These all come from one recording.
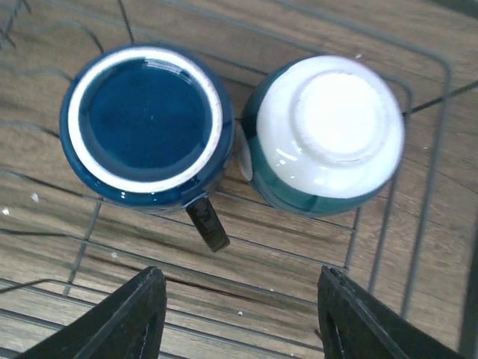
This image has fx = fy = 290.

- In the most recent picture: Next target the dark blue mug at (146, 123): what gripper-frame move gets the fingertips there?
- 4.6 cm left, 3.7 cm up and 6.4 cm forward in the hand's frame.
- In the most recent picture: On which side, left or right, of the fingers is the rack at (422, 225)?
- right
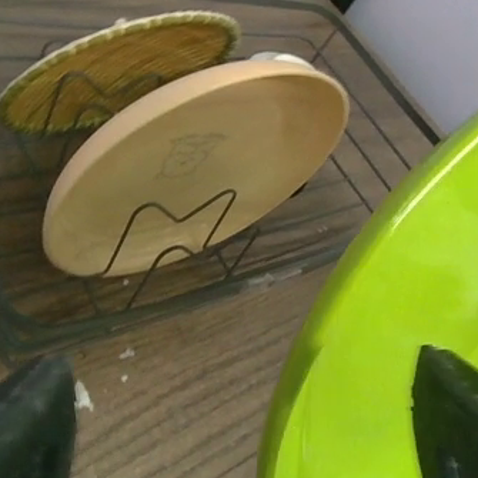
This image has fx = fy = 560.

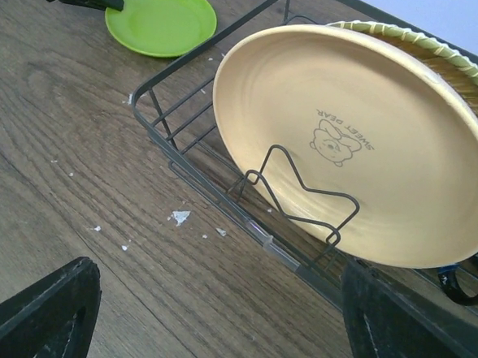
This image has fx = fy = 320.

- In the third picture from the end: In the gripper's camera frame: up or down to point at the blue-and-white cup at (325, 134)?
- Go up.
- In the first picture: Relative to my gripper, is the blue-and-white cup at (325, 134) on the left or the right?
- Right, that's it.
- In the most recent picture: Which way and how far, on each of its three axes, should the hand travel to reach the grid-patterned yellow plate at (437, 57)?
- About 14.3 cm right, 4.7 cm up and 14.8 cm forward.
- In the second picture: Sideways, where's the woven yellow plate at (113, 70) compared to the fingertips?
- Roughly 8.6 cm left for the woven yellow plate at (113, 70).
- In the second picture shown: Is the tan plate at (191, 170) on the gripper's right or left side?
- Left for the tan plate at (191, 170).
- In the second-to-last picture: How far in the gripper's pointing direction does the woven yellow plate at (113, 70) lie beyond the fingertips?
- It's 30.0 cm.
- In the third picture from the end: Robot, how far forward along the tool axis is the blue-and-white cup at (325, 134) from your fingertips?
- 8.8 cm from the fingertips.
